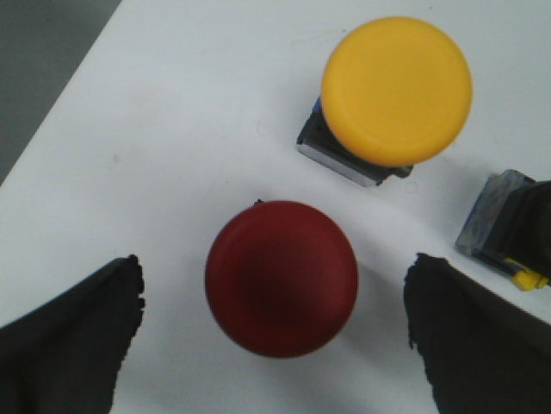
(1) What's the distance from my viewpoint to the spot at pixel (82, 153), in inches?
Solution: Approximately 7.2 inches.
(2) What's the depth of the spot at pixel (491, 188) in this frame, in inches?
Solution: Its depth is about 6.9 inches.
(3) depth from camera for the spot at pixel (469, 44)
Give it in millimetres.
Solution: Around 187 millimetres.
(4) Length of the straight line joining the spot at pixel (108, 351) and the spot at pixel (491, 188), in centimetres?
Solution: approx 15.3 centimetres
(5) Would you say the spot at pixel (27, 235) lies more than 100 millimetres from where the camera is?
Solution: Yes.
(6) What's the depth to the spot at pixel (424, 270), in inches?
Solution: The camera is 4.6 inches from the spot at pixel (424, 270).
